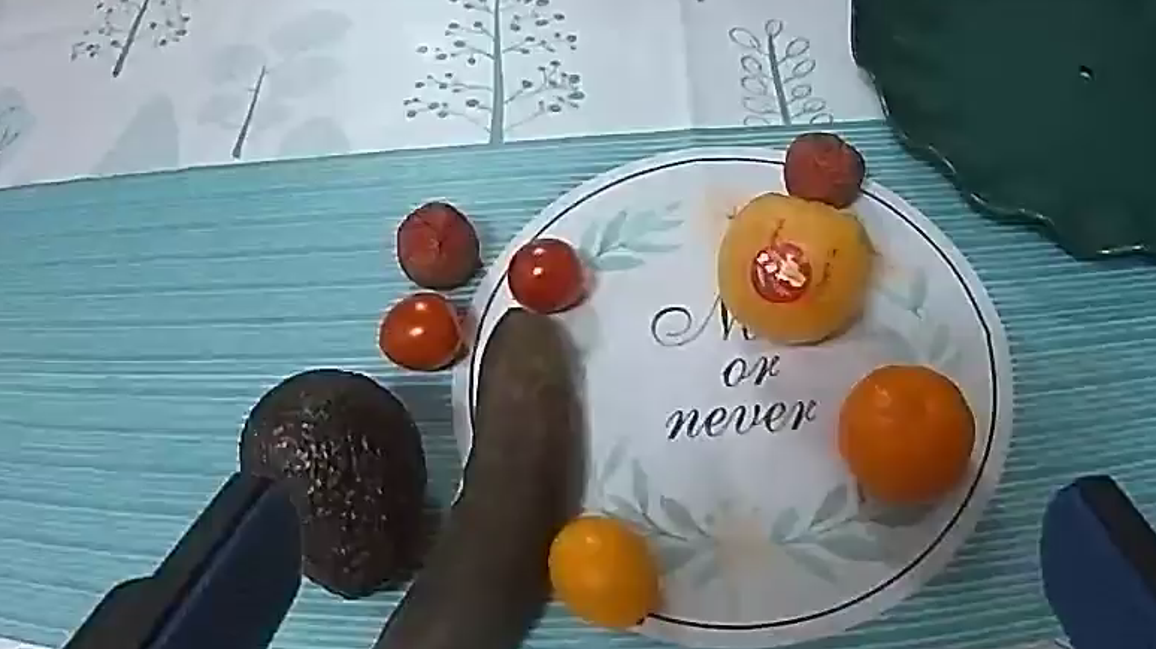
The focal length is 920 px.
I'm about to grab the stickered yellow-orange fruit at [795, 264]. How wide is it?
approximately 5.1 centimeters

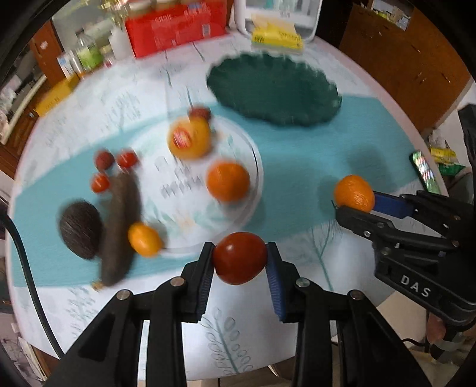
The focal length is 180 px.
I'm about to grab the tomato at [240, 255]. How wide is it?
approximately 3.4 centimeters

